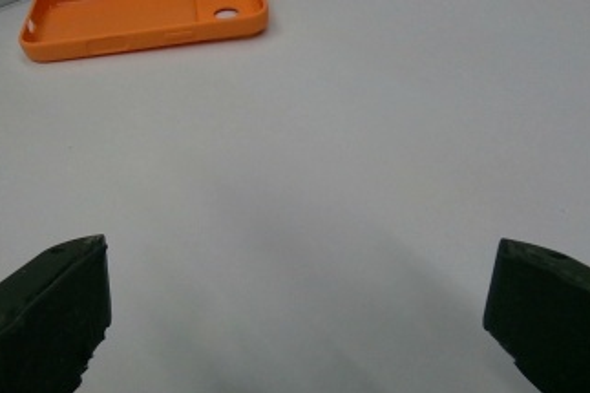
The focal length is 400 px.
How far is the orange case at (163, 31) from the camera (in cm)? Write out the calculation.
Actual size ~ 15.1 cm
Edge pixels: (22, 31), (262, 31)
Size in the image = 262 - 22 = 240 px
Depth = focal length * actual size / size in the image = 400 * 15.1 / 240 = 25.2 cm
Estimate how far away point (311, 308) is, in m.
0.14
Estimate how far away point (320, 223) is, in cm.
16.5
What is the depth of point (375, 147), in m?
0.19
